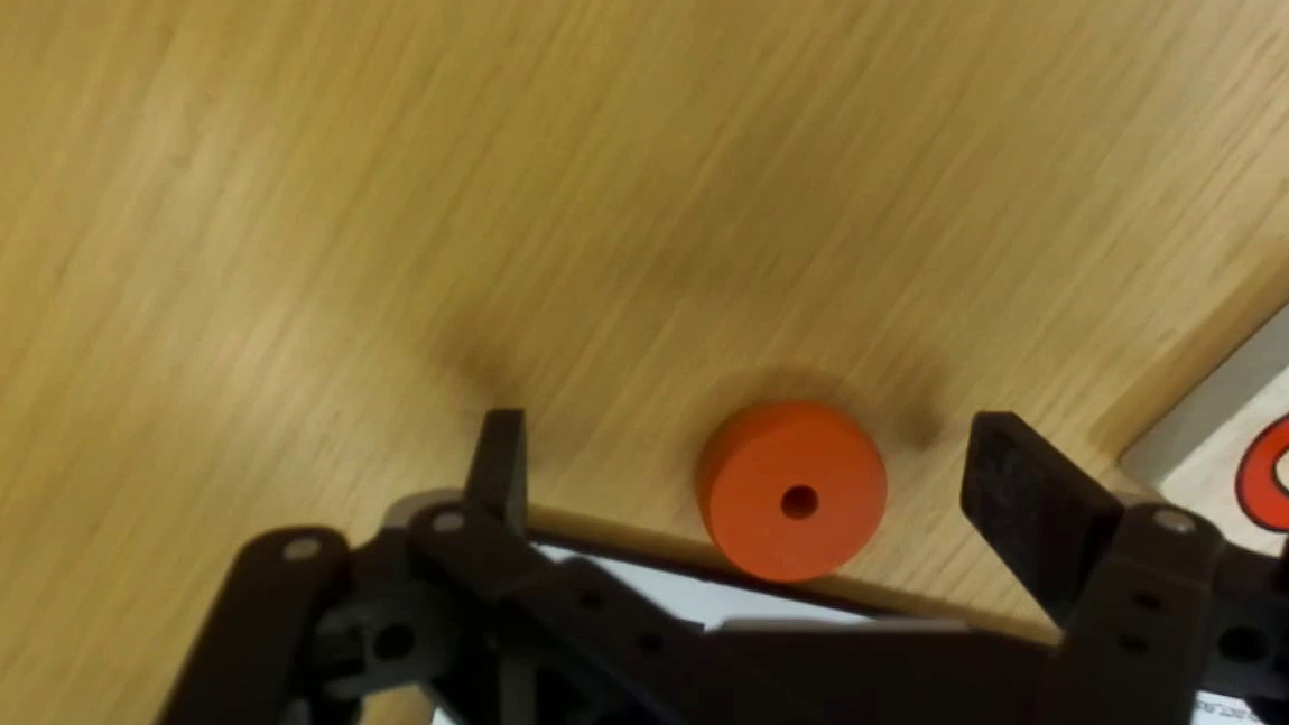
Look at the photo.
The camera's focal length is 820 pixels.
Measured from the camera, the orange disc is 15.8 cm away.
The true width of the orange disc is 3.7 cm.
